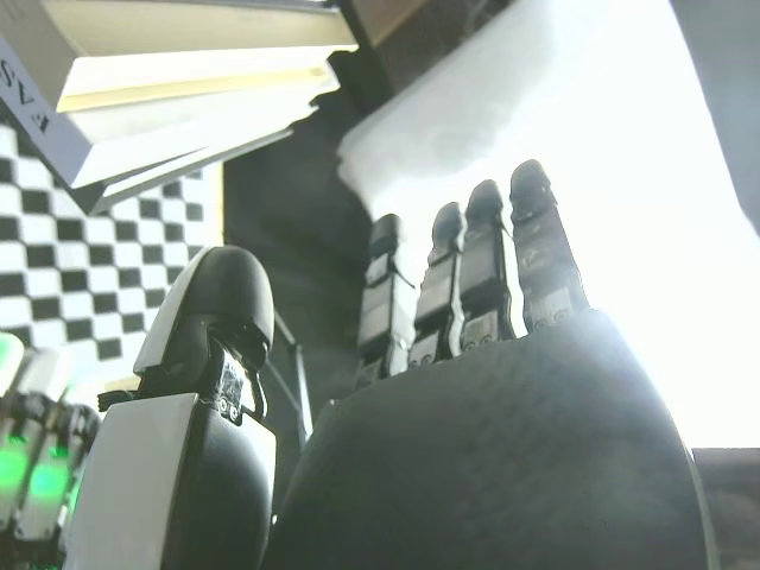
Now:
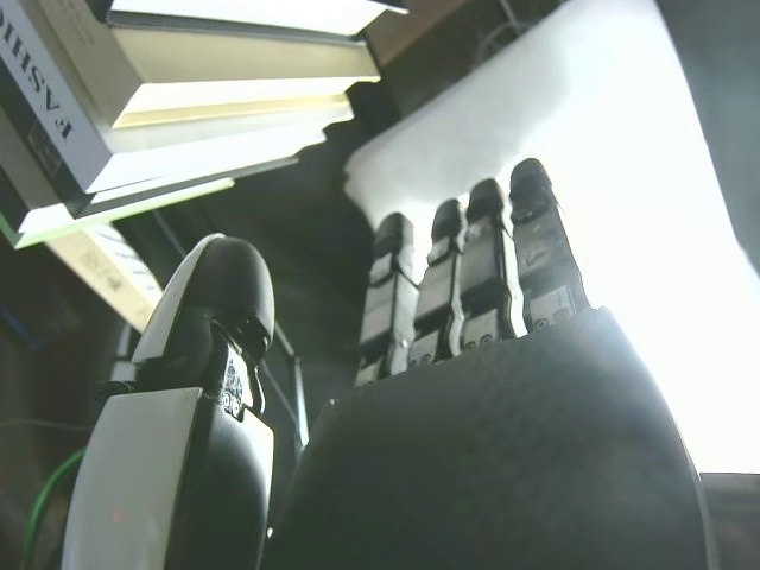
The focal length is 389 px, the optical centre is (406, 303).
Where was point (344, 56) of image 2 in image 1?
[317, 23]
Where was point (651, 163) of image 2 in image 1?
[652, 132]
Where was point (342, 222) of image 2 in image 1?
[338, 207]
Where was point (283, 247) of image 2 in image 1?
[278, 235]
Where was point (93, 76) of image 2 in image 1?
[28, 54]
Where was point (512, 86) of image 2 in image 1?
[505, 56]
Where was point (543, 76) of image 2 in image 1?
[537, 44]
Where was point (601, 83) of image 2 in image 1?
[598, 49]
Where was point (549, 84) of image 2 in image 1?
[543, 53]
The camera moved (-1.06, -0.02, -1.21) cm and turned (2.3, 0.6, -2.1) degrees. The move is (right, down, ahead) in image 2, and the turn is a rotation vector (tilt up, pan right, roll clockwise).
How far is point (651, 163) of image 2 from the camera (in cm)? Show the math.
Match in image 1: (652, 132)
Lens distortion: small
Without the rotation = (652, 132) rotated by (-2.3, -0.6, 2.1) degrees = (648, 160)
Disparity in x = 648 − 651 = -3 px, too small to triangulate
Estimated depth ≈ 59.3 cm
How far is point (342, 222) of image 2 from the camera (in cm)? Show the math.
Match in image 1: (338, 207)
Lens distortion: small
Without the rotation = (338, 207) rotated by (-2.3, -0.6, 2.1) degrees = (338, 221)
Disparity in x = 338 − 342 = -4 px, too small to triangulate
Estimated depth ≈ 108.8 cm
